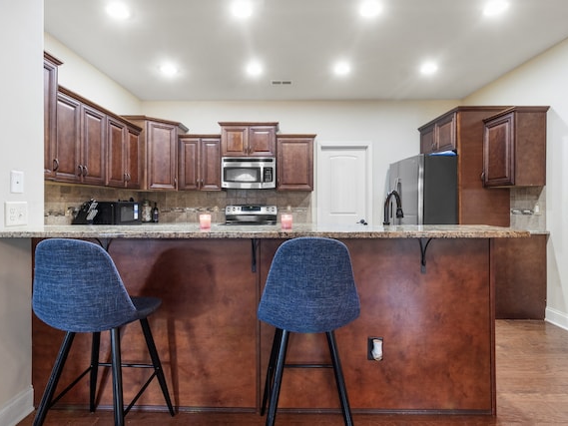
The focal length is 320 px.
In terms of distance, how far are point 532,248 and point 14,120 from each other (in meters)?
4.19

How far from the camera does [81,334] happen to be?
1.67 metres

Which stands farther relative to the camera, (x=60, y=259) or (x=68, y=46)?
(x=68, y=46)

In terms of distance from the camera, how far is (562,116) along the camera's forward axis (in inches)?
117

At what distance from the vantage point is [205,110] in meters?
4.40

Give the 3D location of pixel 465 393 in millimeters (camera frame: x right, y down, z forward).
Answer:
(957, 954, 1702)

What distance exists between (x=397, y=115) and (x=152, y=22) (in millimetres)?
3288

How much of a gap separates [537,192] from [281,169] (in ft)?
8.96

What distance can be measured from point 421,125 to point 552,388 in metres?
3.37

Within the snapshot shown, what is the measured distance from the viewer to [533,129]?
3097mm

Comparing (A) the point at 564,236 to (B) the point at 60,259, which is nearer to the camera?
(B) the point at 60,259

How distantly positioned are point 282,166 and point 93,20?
2393 mm

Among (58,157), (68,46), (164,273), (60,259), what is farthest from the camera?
(68,46)

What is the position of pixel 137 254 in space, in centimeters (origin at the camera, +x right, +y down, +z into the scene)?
(-80, 23, 169)

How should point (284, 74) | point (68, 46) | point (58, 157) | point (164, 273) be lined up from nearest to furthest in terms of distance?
point (164, 273)
point (58, 157)
point (68, 46)
point (284, 74)

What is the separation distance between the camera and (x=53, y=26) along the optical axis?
2.52 meters

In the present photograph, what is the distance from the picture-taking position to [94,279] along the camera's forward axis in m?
1.21

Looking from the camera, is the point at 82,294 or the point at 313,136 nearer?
the point at 82,294

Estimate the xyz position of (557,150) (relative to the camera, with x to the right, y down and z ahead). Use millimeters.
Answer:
(2530, -583, 3012)

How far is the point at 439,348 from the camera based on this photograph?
1708 mm

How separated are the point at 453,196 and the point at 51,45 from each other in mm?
4054

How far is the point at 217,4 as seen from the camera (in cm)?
228

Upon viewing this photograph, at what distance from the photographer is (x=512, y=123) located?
308cm
